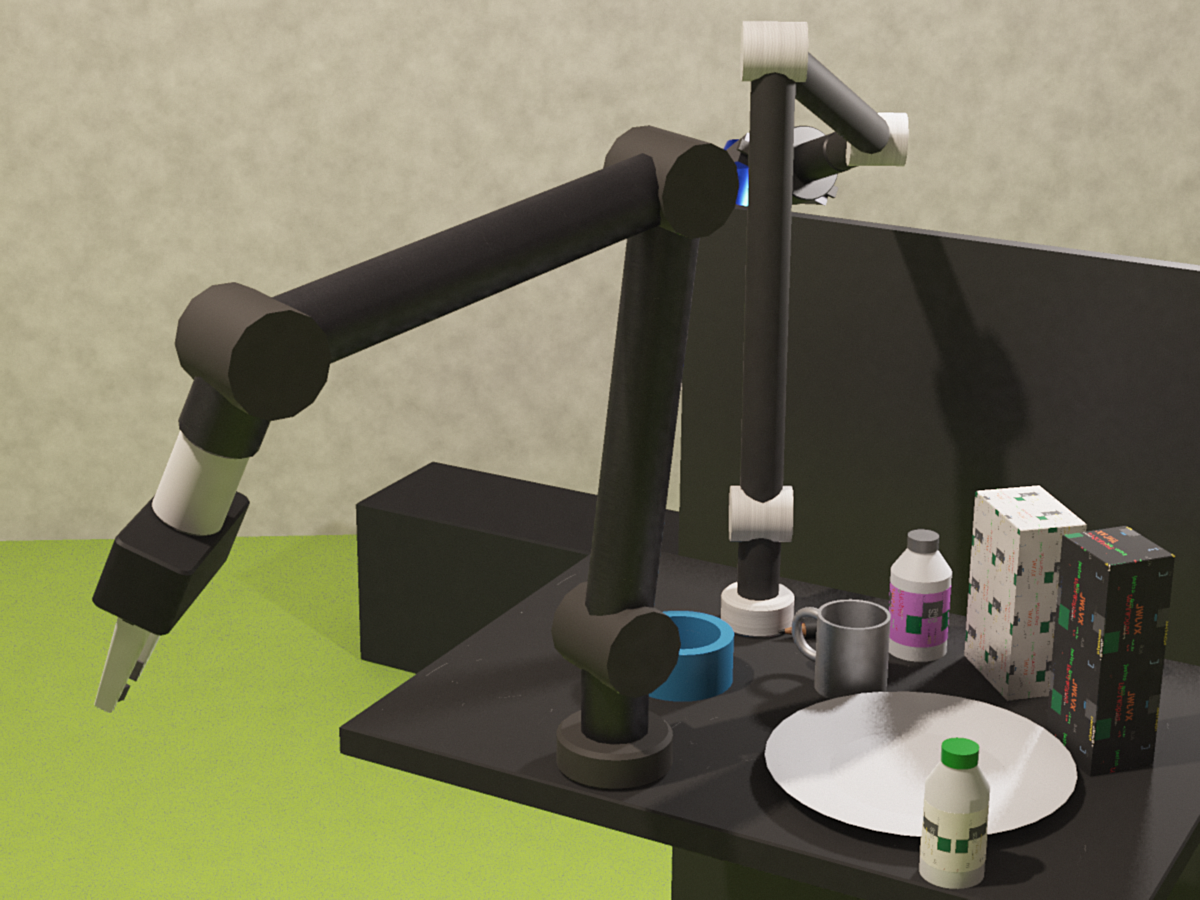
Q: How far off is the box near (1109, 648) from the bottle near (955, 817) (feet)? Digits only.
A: 0.8
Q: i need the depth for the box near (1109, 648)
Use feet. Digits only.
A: 6.2
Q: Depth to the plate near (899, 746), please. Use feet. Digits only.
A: 6.5
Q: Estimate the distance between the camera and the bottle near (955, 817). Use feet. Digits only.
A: 5.7
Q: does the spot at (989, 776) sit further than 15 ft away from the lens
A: No
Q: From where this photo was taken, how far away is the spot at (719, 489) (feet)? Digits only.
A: 8.5
